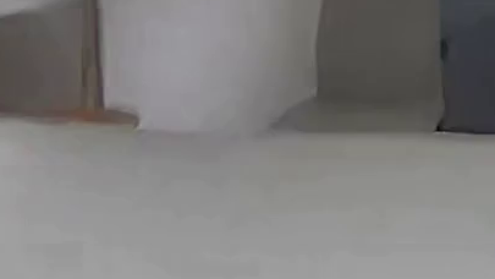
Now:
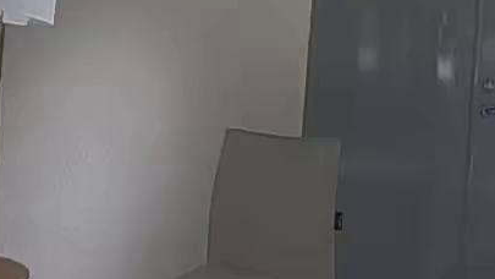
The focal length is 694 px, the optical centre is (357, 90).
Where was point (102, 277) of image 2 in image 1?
[214, 113]
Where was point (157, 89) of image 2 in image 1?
out of view
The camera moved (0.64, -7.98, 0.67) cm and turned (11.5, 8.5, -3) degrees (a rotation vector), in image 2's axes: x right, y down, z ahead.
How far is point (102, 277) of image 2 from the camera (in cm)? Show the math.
Match in image 1: (214, 113)
Lens distortion: too large to triangulate
Estimated depth ≈ 279.3 cm
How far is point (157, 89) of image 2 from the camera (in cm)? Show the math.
Match in image 1: out of view, so can't triangulate
Estimated depth ≈ 286.3 cm
